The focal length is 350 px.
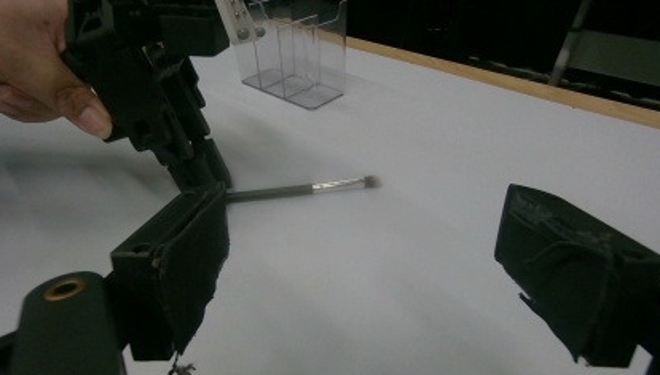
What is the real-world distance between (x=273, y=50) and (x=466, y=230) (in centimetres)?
26.3

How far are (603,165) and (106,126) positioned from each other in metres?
0.37

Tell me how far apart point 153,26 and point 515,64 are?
233.6 cm

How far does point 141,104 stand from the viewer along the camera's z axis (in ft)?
0.62

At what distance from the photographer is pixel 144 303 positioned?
64 mm

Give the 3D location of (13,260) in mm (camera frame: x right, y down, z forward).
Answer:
(-206, 48, 222)

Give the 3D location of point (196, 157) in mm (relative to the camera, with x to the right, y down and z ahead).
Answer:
(-89, -20, 231)

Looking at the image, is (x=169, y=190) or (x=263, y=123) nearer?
(x=169, y=190)

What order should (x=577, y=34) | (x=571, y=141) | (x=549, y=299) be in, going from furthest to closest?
(x=577, y=34), (x=571, y=141), (x=549, y=299)

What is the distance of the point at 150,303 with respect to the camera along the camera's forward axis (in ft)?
0.21

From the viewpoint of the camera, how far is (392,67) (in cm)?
46.4

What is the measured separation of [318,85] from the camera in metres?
0.36

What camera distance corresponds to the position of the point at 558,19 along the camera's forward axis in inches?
71.97

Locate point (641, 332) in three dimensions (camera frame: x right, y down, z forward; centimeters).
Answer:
(5.7, 2.7, 6.4)

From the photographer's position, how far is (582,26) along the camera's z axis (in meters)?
1.37

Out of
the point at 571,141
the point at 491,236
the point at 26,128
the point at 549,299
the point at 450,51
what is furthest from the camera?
the point at 450,51

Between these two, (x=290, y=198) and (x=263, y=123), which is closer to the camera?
(x=290, y=198)

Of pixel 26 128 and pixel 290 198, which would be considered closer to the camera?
pixel 290 198

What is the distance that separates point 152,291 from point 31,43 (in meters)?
0.21

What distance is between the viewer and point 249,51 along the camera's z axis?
0.39 metres

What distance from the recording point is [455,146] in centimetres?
31.7

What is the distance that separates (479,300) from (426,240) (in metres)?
0.05

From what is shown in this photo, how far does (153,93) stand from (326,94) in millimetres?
215
